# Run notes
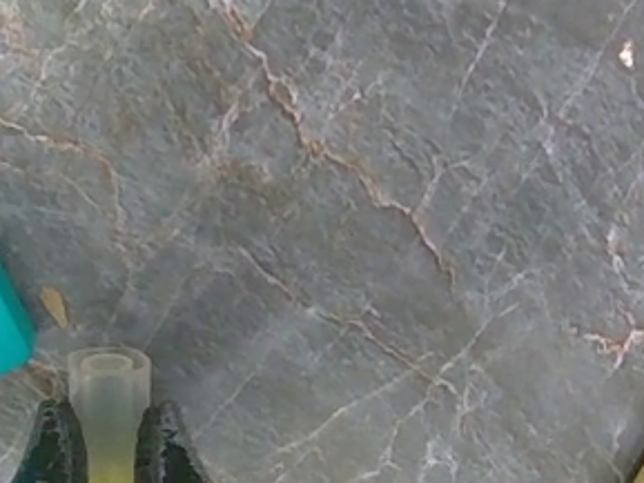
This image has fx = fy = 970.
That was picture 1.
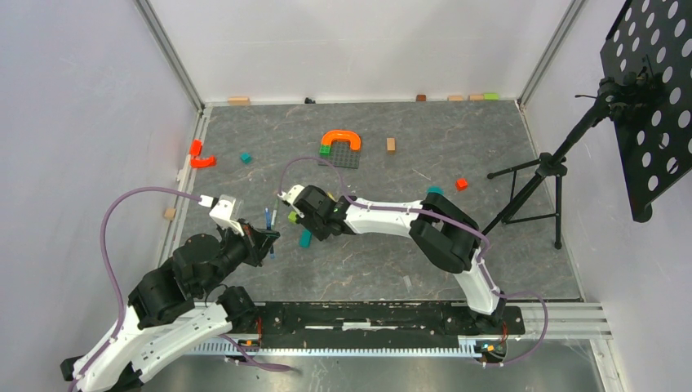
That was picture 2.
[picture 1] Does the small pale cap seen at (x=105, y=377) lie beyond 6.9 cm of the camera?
Yes
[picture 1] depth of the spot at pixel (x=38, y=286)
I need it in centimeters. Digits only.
14.1
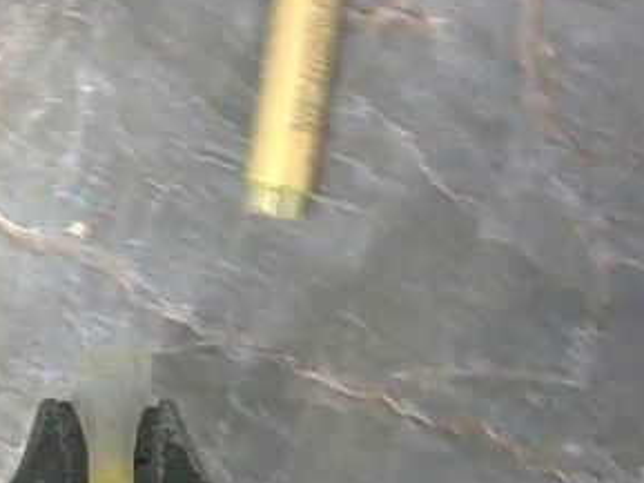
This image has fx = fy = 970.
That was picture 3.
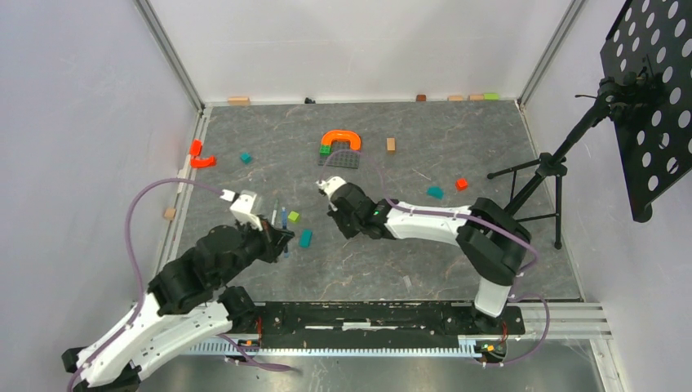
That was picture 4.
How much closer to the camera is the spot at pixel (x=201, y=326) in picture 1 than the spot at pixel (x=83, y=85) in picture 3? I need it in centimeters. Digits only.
2.9
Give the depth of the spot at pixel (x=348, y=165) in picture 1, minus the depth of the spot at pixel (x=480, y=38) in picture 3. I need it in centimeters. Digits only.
-3.7
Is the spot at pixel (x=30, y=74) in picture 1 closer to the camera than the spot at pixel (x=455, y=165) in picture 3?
Yes
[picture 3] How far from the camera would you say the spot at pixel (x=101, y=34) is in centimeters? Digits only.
17.8
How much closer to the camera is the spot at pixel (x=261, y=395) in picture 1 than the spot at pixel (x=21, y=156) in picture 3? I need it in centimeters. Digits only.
2.4
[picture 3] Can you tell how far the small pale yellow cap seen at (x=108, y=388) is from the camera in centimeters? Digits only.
18.3
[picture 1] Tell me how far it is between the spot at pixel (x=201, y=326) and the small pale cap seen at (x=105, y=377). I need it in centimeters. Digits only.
1.9
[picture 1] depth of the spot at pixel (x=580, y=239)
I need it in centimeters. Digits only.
16.1
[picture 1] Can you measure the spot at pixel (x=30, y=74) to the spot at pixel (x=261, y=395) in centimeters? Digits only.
6.1
